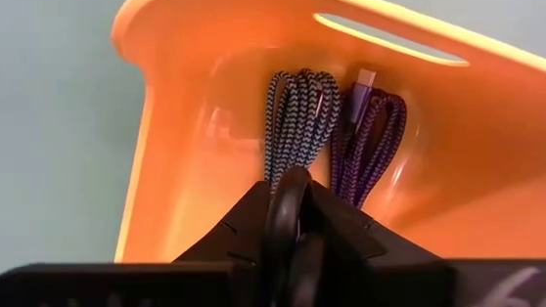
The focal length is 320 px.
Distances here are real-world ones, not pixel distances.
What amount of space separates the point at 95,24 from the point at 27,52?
3.9 cm

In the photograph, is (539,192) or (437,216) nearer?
(539,192)

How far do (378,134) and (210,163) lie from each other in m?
0.08

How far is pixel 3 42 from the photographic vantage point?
0.495ft

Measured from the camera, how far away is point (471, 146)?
0.13 metres

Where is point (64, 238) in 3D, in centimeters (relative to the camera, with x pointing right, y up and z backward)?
(-12.6, -5.1, -18.7)

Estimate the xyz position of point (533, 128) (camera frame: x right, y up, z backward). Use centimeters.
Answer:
(8.4, 0.8, -10.4)

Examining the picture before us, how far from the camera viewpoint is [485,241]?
125 millimetres

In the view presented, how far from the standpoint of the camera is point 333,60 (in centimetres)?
13.3

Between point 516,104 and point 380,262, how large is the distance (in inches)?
3.06

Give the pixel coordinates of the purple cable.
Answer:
(370,138)

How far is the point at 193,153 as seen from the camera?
153 mm

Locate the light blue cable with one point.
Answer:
[299, 116]

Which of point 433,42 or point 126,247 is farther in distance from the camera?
point 126,247

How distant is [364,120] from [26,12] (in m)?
0.17

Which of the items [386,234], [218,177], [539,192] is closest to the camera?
[386,234]

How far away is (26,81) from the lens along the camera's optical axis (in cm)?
15.8

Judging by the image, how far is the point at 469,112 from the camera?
0.12 meters

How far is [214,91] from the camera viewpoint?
0.460 feet
